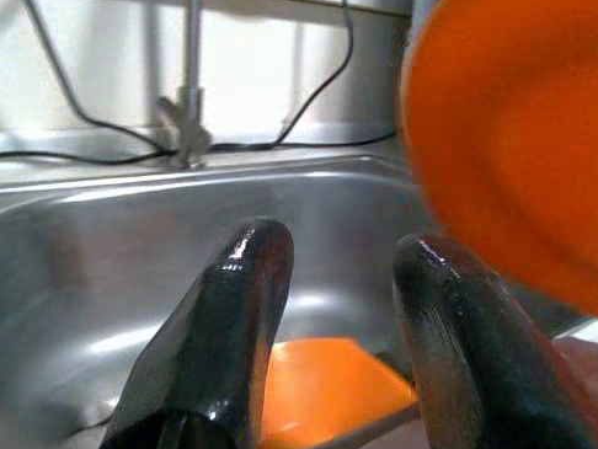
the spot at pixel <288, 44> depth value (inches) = 26.5
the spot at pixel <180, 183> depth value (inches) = 21.2
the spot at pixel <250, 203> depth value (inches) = 23.4
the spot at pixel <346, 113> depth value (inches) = 30.4
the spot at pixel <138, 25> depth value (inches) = 21.8
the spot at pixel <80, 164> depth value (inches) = 21.4
